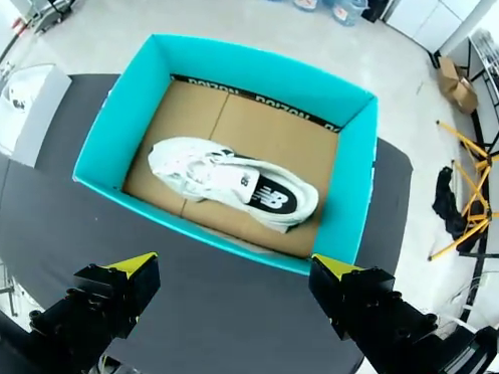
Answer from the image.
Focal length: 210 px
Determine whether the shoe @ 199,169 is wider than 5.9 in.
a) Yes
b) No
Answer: b
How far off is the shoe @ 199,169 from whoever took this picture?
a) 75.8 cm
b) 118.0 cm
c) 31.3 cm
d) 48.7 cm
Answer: c
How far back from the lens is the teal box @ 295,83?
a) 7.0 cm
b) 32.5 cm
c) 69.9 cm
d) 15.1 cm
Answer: b
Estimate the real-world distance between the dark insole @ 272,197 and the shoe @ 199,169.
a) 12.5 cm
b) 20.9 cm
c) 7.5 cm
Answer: a
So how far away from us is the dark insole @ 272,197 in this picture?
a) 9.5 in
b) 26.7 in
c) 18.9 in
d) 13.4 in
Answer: d
